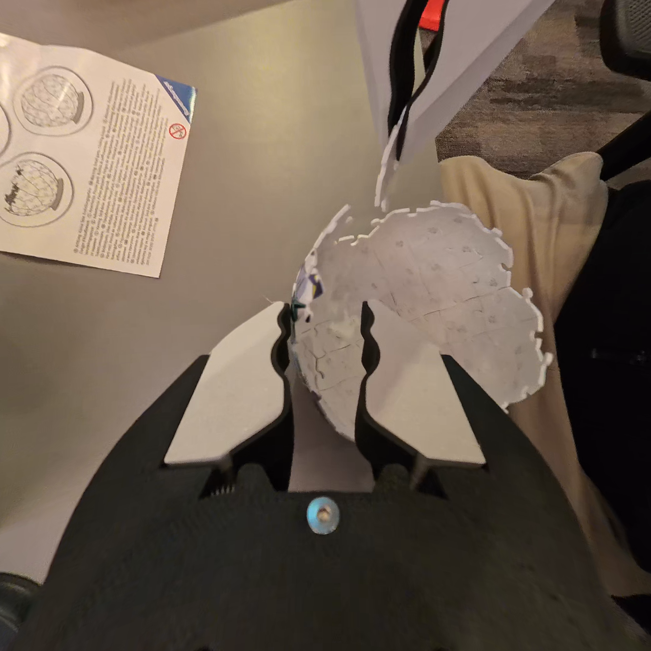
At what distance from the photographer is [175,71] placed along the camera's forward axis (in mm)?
206

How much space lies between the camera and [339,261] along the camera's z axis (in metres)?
0.152

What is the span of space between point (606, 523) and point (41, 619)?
371mm

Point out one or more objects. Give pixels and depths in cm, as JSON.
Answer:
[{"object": "folded instruction leaflet", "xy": [88, 158], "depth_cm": 19.1}, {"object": "grey table", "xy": [264, 141], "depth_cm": 21.4}, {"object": "partly built puzzle ball", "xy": [440, 281], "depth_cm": 16.9}]

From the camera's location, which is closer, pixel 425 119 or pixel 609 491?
pixel 425 119

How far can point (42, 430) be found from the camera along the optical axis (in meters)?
0.176

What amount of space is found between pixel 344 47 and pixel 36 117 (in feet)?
0.778

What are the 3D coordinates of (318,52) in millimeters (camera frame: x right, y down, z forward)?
(-6, -226, 226)

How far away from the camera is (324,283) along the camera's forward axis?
15.2 centimetres

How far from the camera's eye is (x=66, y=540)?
0.049 m

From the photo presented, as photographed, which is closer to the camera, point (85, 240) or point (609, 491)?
point (85, 240)

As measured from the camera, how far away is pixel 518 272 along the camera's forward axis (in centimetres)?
26.1

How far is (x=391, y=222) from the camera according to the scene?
6.09 inches

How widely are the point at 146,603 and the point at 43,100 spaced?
0.980 ft

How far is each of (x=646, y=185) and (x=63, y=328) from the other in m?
0.503

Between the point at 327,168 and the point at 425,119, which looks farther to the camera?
the point at 327,168

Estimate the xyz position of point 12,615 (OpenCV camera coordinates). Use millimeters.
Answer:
(-182, 169, 159)

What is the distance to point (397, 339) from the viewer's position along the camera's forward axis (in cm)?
9.9
